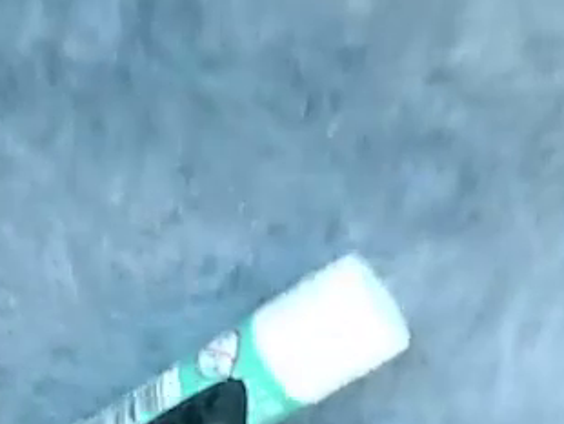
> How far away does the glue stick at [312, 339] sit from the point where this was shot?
I'd say 13.9 centimetres.
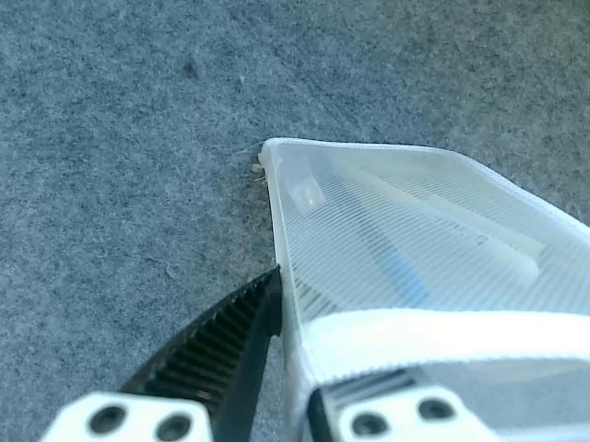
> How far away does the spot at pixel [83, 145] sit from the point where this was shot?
I'd say 26.2 centimetres.
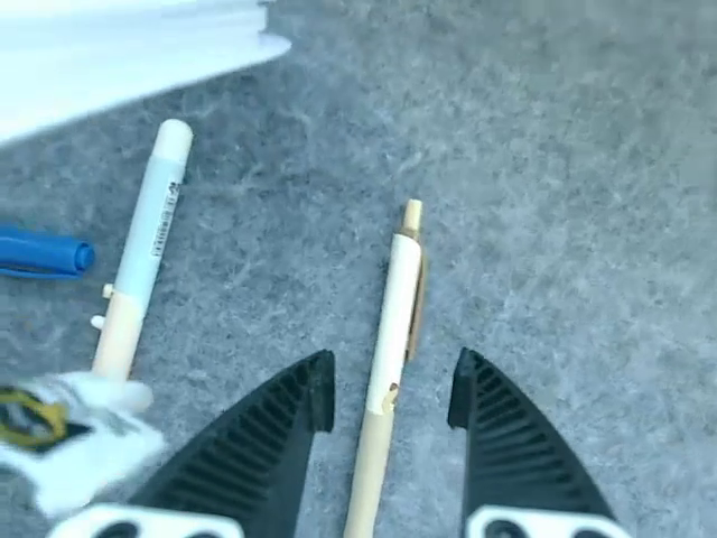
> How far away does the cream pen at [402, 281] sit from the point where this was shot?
I'd say 17.8 centimetres.
